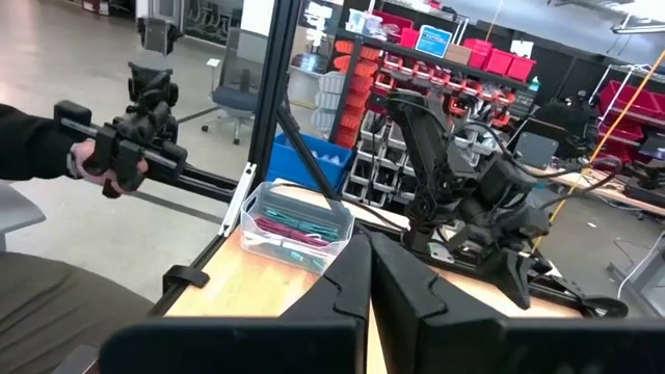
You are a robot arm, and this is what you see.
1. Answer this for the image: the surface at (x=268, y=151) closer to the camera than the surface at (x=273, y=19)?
no
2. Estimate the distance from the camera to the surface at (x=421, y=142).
26.4 in
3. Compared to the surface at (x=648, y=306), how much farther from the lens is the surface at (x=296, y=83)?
76.0 in
